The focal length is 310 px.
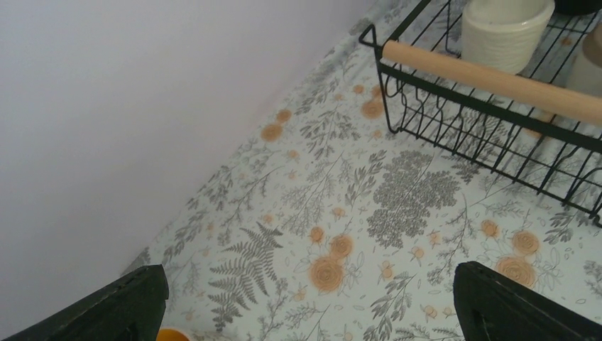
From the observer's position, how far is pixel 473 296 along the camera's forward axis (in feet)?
0.271

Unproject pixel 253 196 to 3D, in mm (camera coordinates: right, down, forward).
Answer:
(-79, 43, 494)

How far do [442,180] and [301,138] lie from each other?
23.1 cm

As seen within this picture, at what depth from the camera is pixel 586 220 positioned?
1.176 feet

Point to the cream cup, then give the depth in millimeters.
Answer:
(505, 28), 395 millimeters

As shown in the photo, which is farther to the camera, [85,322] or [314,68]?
[314,68]

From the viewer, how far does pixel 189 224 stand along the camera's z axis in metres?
0.498

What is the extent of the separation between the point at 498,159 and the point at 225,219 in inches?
15.67

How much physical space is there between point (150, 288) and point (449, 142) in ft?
1.498

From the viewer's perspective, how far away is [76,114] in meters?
0.341

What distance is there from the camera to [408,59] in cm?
29.4

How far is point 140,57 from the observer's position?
0.362 meters

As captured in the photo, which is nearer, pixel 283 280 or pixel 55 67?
pixel 55 67

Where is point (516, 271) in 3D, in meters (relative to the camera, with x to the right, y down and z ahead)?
(0.247, 0.118, 0.351)

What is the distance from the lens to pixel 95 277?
455mm

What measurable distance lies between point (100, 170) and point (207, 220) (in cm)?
16.8

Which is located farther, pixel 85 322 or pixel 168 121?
pixel 168 121

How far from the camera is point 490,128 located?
44.9cm
